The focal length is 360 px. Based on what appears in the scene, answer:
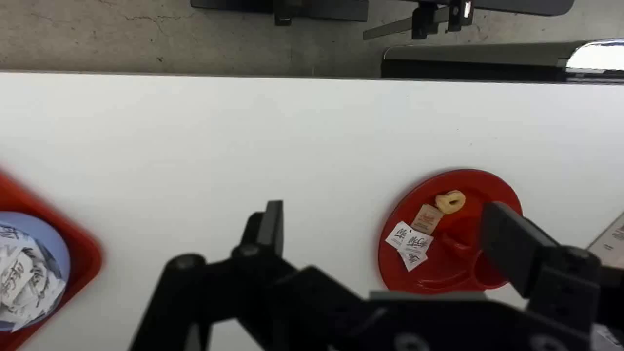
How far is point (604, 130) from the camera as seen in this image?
599mm

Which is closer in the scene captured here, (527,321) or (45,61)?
(527,321)

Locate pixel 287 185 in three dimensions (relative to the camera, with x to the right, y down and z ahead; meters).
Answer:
(-0.036, 0.013, 0.520)

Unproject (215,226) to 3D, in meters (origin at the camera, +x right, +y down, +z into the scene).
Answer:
(-0.141, 0.074, 0.520)

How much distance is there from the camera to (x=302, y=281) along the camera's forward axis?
93 mm

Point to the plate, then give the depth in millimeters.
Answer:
(497, 187), 573 millimeters

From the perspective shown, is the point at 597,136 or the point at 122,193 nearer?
the point at 122,193

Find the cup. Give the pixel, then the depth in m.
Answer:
(489, 274), 0.586 m

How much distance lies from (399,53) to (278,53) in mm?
400

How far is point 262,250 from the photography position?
0.114 m

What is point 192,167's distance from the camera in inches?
19.16

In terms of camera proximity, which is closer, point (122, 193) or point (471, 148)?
point (122, 193)

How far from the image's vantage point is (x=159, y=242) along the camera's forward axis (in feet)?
1.680

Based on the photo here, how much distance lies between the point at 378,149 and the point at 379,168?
1.21 inches

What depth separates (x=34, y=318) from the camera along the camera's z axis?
427 mm

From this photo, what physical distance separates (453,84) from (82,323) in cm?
65.1

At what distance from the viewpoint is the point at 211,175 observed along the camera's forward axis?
0.495 m

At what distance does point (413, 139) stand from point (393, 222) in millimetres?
133

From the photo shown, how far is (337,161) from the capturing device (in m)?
0.523
